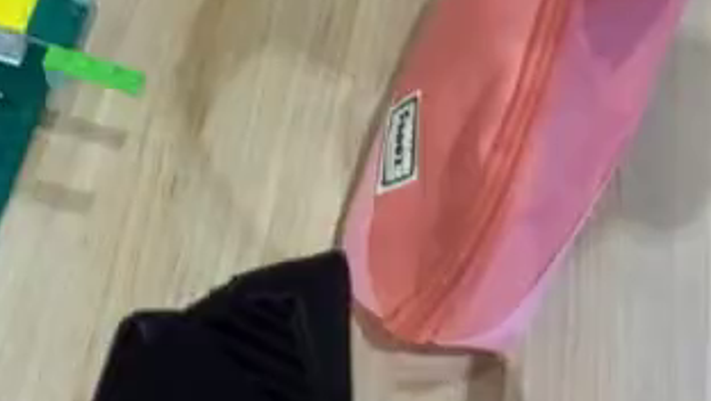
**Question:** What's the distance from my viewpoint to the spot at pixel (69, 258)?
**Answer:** about 301mm

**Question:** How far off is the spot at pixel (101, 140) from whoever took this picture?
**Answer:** about 321mm

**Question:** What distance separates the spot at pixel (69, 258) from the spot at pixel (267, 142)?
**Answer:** about 90mm

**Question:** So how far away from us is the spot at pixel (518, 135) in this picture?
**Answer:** about 264mm

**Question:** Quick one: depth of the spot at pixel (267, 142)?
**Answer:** about 340mm

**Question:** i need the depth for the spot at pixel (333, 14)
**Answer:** about 372mm

